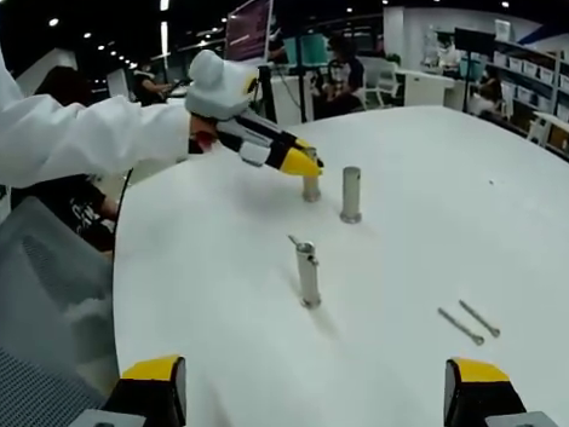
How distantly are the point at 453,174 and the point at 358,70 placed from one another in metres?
2.148

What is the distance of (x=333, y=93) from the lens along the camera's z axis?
2.177m

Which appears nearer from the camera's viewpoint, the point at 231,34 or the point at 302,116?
the point at 231,34

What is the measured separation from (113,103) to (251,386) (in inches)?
12.45

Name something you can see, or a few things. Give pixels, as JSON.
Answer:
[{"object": "mesh chair", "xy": [34, 365]}]

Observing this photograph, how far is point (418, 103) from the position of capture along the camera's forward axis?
296.0 cm

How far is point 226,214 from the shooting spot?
13.65 inches

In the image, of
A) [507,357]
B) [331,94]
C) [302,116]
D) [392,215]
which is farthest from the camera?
[331,94]

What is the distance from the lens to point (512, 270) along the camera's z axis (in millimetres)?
194

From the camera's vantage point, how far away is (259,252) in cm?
27.4

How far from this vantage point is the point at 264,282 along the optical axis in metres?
0.238

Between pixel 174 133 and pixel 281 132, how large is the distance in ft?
0.436

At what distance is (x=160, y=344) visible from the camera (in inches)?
7.50

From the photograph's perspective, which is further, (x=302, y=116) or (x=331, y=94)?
(x=331, y=94)

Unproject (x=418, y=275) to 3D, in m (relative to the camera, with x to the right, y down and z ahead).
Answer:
(0.128, 0.056, 0.217)

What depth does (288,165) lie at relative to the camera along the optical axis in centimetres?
29.0

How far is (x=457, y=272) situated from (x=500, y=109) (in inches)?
186.30

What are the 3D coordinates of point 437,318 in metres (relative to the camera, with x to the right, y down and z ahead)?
(0.129, 0.085, 0.174)
